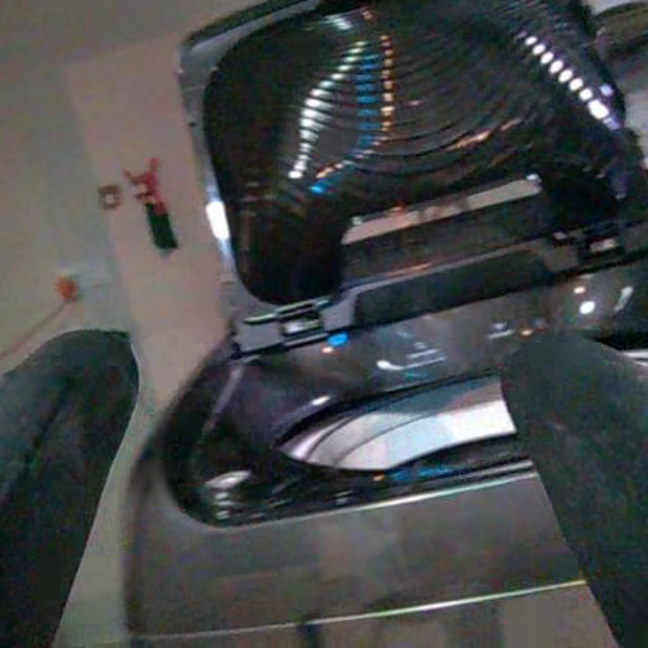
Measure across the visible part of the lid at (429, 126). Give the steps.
Real size ≈ 46.2 cm
Edges: (204, 179), (614, 83)
Size in pixels = √((614 - 204)² + (179 - 83)²) = 421 px
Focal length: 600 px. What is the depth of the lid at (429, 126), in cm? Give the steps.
Distance = focal length × real size / size in pixels = 600 × 46.2 / 421 = 65.8 cm
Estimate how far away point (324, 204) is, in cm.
67.0
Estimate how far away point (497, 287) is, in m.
0.697
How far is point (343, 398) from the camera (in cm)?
71.3
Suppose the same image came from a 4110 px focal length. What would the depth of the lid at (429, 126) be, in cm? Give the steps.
Distance = focal length × real size / size in pixels = 4110 × 46.2 / 421 = 451.0 cm
